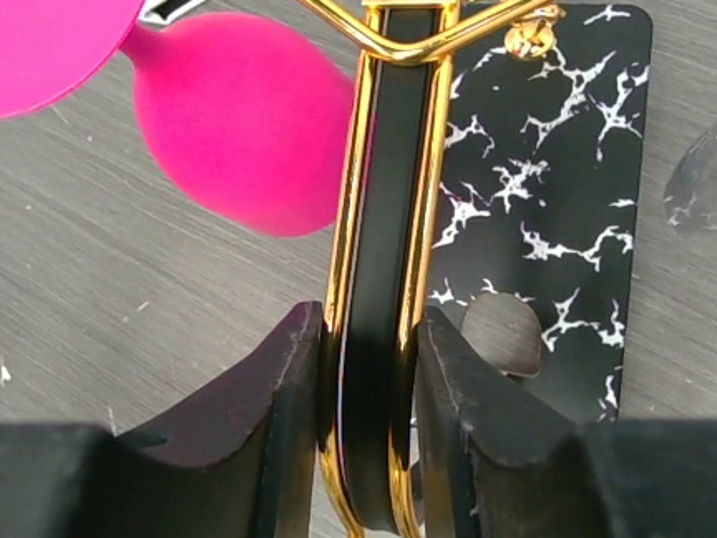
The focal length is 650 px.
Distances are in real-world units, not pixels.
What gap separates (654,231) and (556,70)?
11.1 centimetres

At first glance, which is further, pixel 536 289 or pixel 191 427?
pixel 536 289

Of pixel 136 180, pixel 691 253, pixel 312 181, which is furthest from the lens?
pixel 136 180

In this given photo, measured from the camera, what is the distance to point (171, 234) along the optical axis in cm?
46.8

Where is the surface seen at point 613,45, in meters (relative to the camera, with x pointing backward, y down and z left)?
(-0.372, -0.131, -0.150)

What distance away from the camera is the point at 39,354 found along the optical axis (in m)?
0.493

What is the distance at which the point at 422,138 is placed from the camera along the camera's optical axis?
0.128 m

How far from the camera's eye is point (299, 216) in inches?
10.70

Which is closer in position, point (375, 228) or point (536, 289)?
point (375, 228)

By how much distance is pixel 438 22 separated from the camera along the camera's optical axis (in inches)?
5.11

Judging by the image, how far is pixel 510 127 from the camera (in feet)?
1.264

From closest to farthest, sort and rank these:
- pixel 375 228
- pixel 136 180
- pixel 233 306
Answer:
1. pixel 375 228
2. pixel 233 306
3. pixel 136 180

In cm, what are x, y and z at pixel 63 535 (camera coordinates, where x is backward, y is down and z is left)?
(-3.6, 1.4, 1.6)

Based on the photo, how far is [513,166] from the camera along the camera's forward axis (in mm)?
383

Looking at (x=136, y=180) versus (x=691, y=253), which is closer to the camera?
(x=691, y=253)

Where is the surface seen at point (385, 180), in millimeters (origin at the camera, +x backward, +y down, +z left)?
(-129, -18, -5)

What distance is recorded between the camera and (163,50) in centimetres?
19.9

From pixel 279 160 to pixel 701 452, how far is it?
21.4 centimetres

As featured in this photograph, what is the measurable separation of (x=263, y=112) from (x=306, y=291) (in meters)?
0.224

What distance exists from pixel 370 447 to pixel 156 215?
381 millimetres

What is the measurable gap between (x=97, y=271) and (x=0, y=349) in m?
0.102

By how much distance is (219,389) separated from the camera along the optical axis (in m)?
0.094
